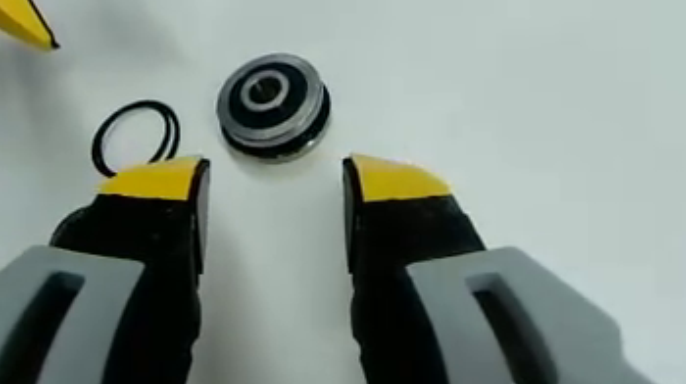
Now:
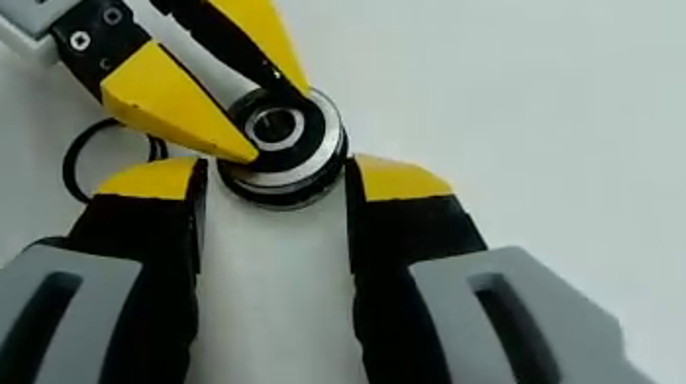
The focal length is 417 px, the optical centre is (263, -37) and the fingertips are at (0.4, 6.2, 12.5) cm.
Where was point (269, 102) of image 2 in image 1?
[260, 71]
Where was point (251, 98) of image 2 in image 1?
[245, 70]
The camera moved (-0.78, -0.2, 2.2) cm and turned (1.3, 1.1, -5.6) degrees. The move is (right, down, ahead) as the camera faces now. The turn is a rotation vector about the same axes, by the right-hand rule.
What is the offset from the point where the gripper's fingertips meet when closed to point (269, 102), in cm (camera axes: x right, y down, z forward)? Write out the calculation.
Same point in image 1: (260, 71)
Lens distortion: too large to triangulate
Depth ≈ 13.3 cm
Right of the camera ≈ 0.2 cm
Down from the camera ≈ 4.6 cm
Offset = (right, down, depth) - fingertips = (0.2, 4.6, 13.3) - (0.4, 6.2, 12.5) = (-0.2, -1.6, 0.8) cm
Between the fingers? maybe
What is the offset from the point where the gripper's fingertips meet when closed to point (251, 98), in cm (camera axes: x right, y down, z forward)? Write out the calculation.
Same point in image 1: (245, 70)
Lens distortion: too large to triangulate
Depth ≈ 13.5 cm
Right of the camera = (x - centre x) * depth / focal length = (251 - 263) * 13.5 / 417 = -0.4 cm
Down from the camera = (y - centre y) * depth / focal length = (98 - (-37)) * 13.5 / 417 = 4.4 cm
Offset = (right, down, depth) - fingertips = (-0.4, 4.4, 13.5) - (0.4, 6.2, 12.5) = (-0.8, -1.8, 1.0) cm
Between the fingers? maybe
